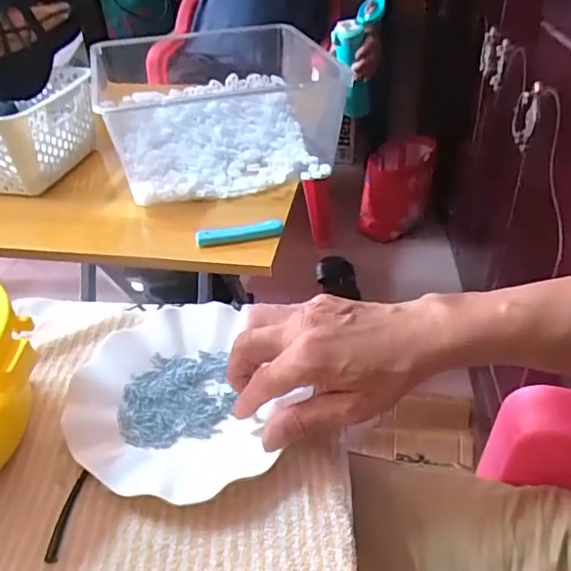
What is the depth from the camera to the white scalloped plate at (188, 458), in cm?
42.9
